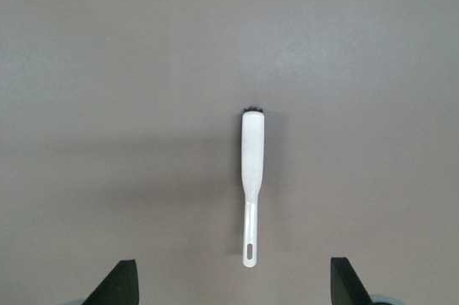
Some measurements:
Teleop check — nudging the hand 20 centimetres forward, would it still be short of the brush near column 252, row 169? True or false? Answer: True
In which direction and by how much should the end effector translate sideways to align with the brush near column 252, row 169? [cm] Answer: 0.9 centimetres right
